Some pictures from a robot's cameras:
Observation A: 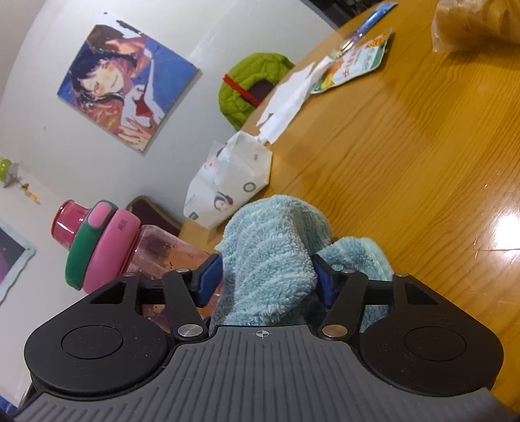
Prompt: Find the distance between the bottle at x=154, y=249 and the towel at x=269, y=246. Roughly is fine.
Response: 0.09 metres

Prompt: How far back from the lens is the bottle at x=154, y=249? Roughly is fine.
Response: The depth is 0.15 metres.

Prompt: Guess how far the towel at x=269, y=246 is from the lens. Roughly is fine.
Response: 0.11 metres or so.

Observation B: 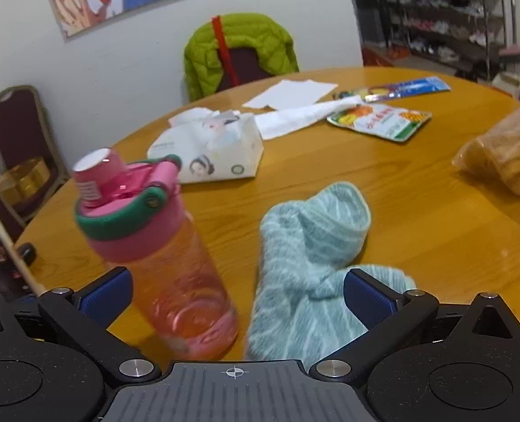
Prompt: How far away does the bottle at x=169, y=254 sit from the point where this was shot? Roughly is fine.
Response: 0.20 metres from the camera.

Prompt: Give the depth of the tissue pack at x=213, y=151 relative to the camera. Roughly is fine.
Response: It's roughly 0.45 metres from the lens.

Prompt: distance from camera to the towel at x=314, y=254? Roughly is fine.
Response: Roughly 0.28 metres from the viewpoint.

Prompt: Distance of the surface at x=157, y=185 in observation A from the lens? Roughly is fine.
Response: Estimated at 1.64 metres.

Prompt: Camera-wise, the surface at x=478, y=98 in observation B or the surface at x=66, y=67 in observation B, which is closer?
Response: Closer: the surface at x=478, y=98 in observation B

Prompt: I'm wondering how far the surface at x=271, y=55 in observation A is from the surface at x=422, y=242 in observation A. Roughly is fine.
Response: 1.42 metres or so.

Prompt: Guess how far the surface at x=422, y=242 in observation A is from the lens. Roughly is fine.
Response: Somewhere near 0.12 metres.

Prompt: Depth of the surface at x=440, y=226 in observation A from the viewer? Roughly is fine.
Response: It's about 0.11 metres away.

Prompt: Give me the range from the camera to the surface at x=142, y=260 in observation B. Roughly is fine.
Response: I'd say 0.19 metres.

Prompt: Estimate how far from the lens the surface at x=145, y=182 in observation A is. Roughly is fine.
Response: 1.62 metres or so.

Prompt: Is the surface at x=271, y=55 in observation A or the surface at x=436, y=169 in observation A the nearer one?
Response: Closer: the surface at x=436, y=169 in observation A

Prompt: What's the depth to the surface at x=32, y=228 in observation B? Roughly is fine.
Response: It's 0.54 metres away.

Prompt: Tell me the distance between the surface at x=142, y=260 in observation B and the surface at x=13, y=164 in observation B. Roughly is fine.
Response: Estimated: 1.73 metres.

